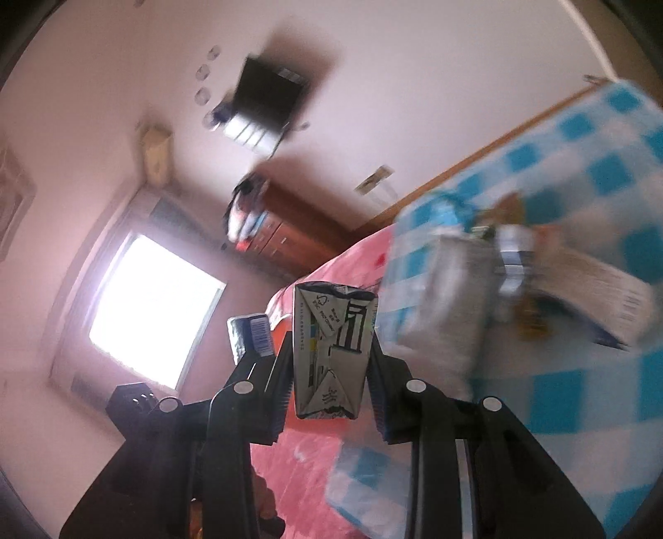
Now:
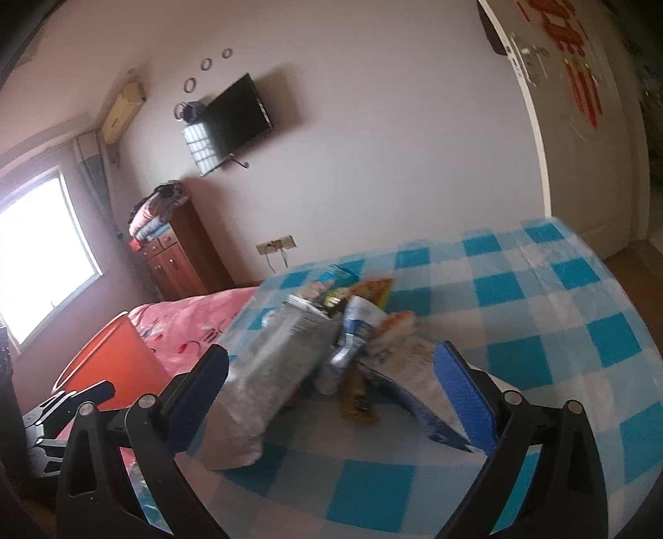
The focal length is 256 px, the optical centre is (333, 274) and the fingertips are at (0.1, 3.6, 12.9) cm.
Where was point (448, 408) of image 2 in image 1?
[604, 311]
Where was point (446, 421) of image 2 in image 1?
[605, 324]
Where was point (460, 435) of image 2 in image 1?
[615, 335]
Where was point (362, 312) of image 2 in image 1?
[521, 243]
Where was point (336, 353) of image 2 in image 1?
[502, 282]
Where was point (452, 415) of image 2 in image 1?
[608, 318]
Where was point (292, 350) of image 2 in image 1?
[471, 286]
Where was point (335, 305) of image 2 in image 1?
[484, 234]
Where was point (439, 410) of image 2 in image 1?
[598, 315]
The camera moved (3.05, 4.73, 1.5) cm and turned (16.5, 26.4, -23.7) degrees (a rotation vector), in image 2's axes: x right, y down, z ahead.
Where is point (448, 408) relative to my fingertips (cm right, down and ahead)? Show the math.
Match in image 1: (604, 311)
Lens distortion: too large to triangulate
Depth by eye ≈ 14.5 cm
Right of the camera ≈ 7.9 cm
Down from the camera ≈ 9.2 cm
From the fingertips = (right, down, depth) − fingertips = (7.9, 9.2, 14.5) − (0.1, 3.6, 12.9) = (7.8, 5.6, 1.6) cm
Between the fingers? no
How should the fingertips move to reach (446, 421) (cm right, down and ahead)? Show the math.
Match in image 1: (605, 324)
Lens distortion: too large to triangulate
Depth by eye ≈ 13.6 cm
Right of the camera ≈ 7.4 cm
Down from the camera ≈ 9.7 cm
From the fingertips = (right, down, depth) − fingertips = (7.4, 9.7, 13.6) − (0.1, 3.6, 12.9) = (7.3, 6.1, 0.7) cm
Between the fingers? no
